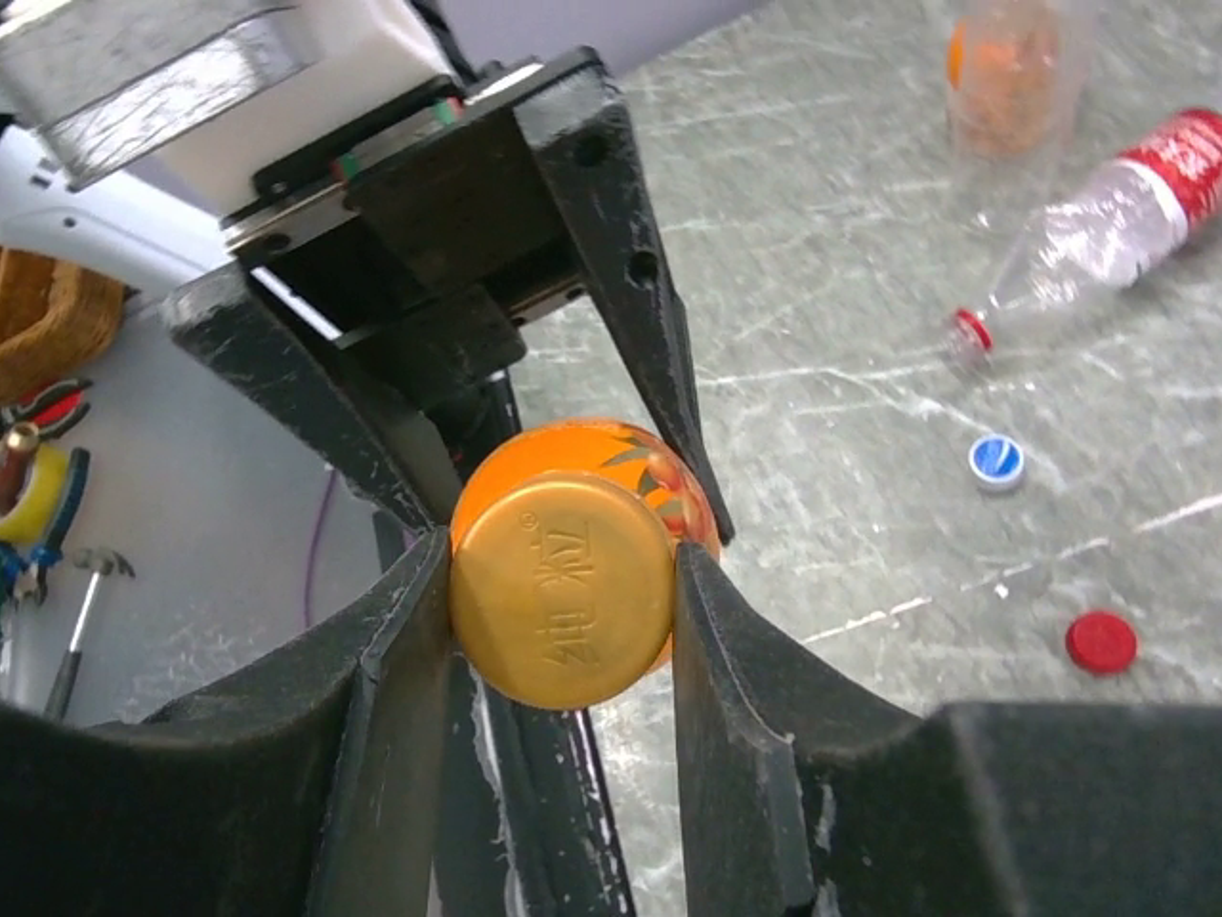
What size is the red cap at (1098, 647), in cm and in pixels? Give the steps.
Real size ~ 3.2 cm
Edges: (1087, 671), (1114, 616)
Size in pixels = sqrt((1114 - 1087)**2 + (671 - 616)**2) = 61 px
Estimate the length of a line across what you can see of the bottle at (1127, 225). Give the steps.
Real size ~ 6.2 cm
Edges: (1093, 177), (1155, 264)
Size in pixels = sqrt((1155 - 1093)**2 + (264 - 177)**2) = 107 px
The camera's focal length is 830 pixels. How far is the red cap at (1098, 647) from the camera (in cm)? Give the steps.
Distance from the camera = focal length * real size / size in pixels = 830 * 3.2 / 61 = 43.5 cm
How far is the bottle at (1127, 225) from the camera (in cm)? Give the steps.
Distance from the camera = focal length * real size / size in pixels = 830 * 6.2 / 107 = 48.1 cm
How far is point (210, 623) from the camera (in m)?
0.65
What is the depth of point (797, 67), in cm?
65.4
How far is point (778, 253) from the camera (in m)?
0.60
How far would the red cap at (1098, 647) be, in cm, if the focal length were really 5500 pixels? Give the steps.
Distance from the camera = focal length * real size / size in pixels = 5500 * 3.2 / 61 = 288.5 cm
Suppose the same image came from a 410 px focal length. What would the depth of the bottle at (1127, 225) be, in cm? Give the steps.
Distance from the camera = focal length * real size / size in pixels = 410 * 6.2 / 107 = 23.8 cm
